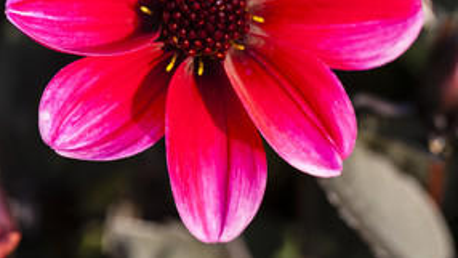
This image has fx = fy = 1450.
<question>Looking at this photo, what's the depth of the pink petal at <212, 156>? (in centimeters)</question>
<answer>28 centimeters</answer>
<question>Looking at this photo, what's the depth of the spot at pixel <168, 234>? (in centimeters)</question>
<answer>37 centimeters</answer>
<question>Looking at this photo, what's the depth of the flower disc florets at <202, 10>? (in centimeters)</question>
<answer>29 centimeters</answer>
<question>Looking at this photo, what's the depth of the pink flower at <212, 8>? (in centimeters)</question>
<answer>29 centimeters</answer>
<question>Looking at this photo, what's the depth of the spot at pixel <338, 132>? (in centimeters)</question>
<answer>28 centimeters</answer>
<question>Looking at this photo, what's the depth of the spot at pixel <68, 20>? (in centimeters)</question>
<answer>28 centimeters</answer>
